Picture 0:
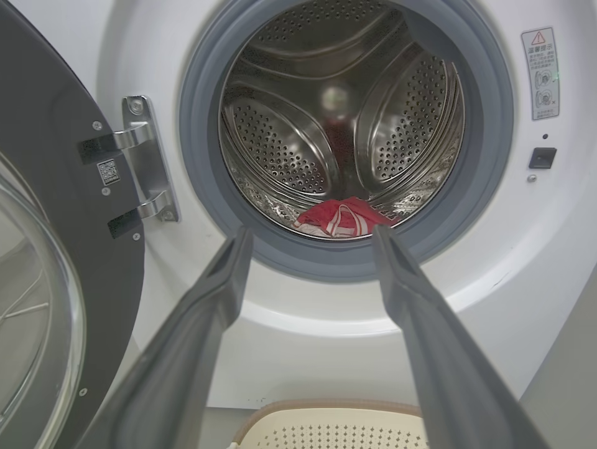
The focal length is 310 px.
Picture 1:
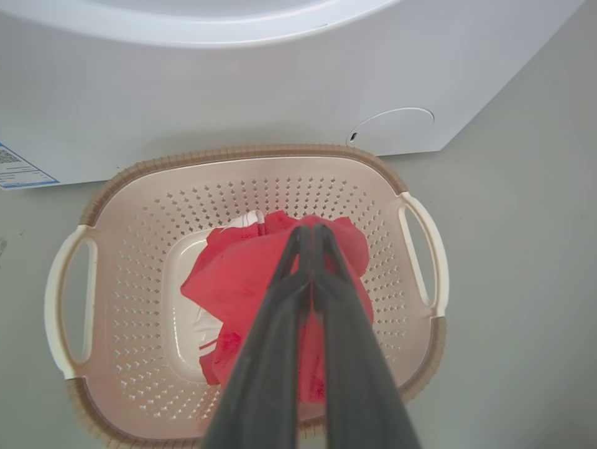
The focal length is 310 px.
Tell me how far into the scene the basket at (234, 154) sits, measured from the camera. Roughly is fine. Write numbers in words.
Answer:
two hundred ninety-seven millimetres
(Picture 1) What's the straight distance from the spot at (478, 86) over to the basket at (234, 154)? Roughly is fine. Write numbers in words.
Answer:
two hundred seventy-two millimetres
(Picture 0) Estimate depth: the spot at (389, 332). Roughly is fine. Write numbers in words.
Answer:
four hundred fourteen millimetres
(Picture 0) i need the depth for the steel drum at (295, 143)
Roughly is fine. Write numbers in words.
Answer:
seven hundred forty-one millimetres
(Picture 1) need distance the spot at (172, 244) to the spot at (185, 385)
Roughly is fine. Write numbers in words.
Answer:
one hundred sixty-three millimetres
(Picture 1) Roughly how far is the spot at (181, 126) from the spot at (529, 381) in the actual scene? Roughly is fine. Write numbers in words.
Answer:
five hundred thirty-three millimetres
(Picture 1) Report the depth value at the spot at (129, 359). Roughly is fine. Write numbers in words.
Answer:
two hundred ninety-seven millimetres
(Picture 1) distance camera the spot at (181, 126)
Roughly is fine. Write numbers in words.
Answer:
three hundred twenty-three millimetres
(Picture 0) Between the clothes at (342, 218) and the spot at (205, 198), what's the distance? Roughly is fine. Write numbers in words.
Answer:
two hundred seventy-one millimetres
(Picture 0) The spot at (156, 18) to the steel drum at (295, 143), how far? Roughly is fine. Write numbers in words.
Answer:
four hundred eighty-seven millimetres
